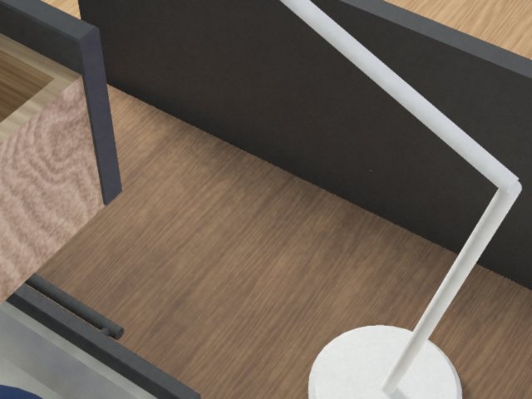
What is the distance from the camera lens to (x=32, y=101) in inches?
17.48

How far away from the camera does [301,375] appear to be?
0.891 metres

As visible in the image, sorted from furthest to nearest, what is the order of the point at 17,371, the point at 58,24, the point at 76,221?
the point at 17,371 > the point at 76,221 > the point at 58,24

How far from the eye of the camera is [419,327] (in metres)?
0.768

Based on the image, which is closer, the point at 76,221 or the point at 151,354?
the point at 76,221

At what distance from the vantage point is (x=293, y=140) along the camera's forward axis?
3.356ft

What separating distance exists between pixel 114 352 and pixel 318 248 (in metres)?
0.276

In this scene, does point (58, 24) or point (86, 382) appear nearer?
point (58, 24)

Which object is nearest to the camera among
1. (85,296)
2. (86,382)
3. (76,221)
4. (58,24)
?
(58,24)

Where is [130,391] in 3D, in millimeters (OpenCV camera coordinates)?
(-98, 139, 767)

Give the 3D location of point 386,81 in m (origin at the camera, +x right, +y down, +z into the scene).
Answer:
(0.073, -0.071, 0.636)

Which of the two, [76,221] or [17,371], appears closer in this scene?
[76,221]

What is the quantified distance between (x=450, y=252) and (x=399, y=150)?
0.365 feet

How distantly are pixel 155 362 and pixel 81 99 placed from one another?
47.2cm

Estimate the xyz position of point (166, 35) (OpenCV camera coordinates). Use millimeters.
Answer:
(-97, -160, 1031)

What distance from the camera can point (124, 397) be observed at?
77.8cm

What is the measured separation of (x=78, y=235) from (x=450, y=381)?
0.366m

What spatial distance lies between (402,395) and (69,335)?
0.273 m

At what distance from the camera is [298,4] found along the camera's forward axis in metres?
0.650

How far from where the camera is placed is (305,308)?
936mm

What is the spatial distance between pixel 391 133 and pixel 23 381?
0.379 meters

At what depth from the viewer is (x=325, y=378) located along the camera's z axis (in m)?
0.868

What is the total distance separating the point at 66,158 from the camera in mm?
473
